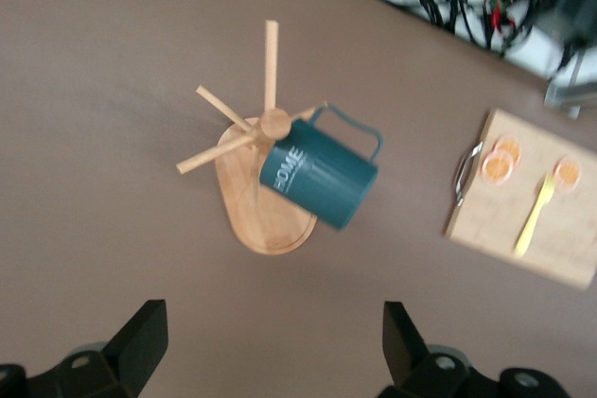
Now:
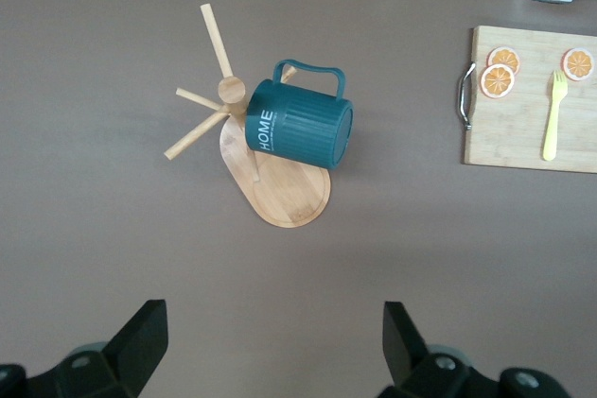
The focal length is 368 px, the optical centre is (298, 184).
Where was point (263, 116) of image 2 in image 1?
[291, 153]
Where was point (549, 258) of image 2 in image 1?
[492, 343]
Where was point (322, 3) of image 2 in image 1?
[360, 38]
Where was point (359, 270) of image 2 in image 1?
[317, 313]
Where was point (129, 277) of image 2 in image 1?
[73, 260]
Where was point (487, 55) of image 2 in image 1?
[496, 139]
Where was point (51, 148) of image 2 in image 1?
[25, 96]
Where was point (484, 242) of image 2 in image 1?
[441, 314]
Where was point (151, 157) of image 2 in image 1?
[138, 139]
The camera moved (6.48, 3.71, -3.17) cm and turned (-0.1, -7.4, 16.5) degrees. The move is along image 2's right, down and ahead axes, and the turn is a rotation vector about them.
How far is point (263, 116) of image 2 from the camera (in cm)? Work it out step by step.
Same point in image 1: (291, 153)
Lens distortion: small
Corrected for the turn = (291, 153) rotated by (0.1, 7.4, -16.5) degrees = (329, 149)
Disparity in x = 329 − 263 = 66 px
Pixels from centre = 329 − 298 = 31 px
Depth = (focal length × move right − pixels from centre × move ahead) / disparity = (368 × 6.48 − 31 × (-3.17)) / 66 = (2384.64 − (-98.27)) / 66 = 2482.91 / 66 = 37.6 cm
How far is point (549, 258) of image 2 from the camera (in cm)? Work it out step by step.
Same point in image 1: (492, 343)
Lens distortion: small
Corrected for the turn = (492, 343) rotated by (0.1, 7.4, -16.5) degrees = (599, 282)
Disparity in x = 599 − 549 = 50 px
Pixels from centre = 599 − 298 = 301 px
Depth = (focal length × move right − pixels from centre × move ahead) / disparity = (368 × 6.48 − 301 × (-3.17)) / 50 = (2384.64 − (-954.17)) / 50 = 3338.81 / 50 = 66.8 cm
